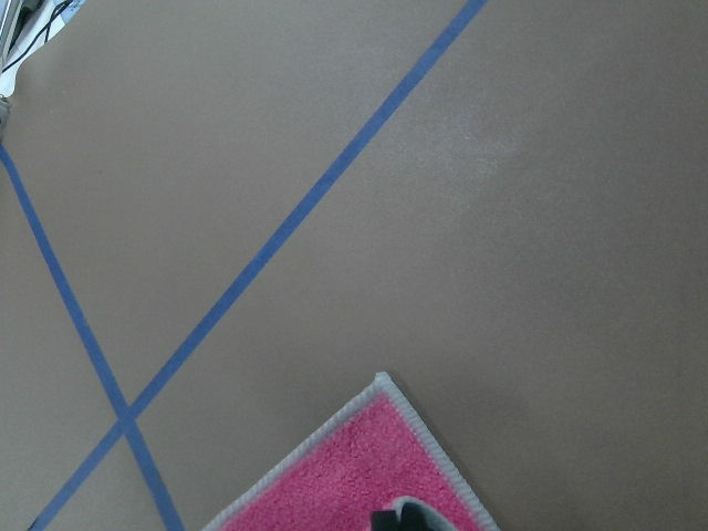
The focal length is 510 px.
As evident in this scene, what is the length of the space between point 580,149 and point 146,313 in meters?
0.263

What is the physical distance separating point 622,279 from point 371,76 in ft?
0.575

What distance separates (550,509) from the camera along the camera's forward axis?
185mm

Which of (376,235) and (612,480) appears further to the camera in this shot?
(376,235)

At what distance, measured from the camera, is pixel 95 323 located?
345 millimetres

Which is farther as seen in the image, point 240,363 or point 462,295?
point 240,363

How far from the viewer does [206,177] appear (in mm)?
335

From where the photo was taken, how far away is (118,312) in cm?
33.6

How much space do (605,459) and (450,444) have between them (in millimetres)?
57

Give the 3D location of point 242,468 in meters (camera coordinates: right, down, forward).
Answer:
(-0.055, 0.101, 0.252)

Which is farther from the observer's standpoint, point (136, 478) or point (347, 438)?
point (136, 478)

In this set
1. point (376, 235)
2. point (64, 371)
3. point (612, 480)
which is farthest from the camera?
point (64, 371)

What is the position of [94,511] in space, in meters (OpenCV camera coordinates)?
(-0.149, 0.142, 0.291)

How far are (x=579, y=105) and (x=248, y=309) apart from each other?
194mm

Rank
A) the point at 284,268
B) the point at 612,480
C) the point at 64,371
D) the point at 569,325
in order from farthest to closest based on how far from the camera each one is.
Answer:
the point at 64,371 > the point at 284,268 > the point at 569,325 > the point at 612,480

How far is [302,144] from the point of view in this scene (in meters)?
0.302

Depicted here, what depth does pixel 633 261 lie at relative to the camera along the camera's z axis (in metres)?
0.197

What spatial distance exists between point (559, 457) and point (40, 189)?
447mm

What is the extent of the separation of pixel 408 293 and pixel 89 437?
22.3 centimetres

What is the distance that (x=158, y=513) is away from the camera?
10.55 inches

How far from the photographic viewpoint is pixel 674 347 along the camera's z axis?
7.16 inches

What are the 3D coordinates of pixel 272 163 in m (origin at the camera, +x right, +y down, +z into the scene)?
(-0.050, -0.061, 0.310)

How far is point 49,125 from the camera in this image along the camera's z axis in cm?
46.5
